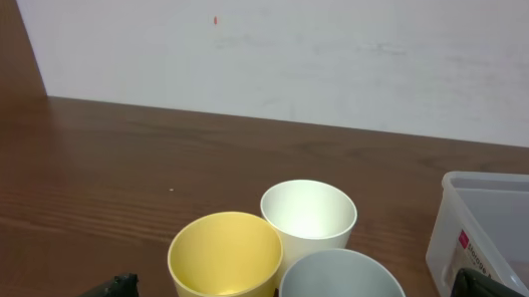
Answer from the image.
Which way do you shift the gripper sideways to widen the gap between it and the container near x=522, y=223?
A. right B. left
B
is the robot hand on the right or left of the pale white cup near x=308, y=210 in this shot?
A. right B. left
B
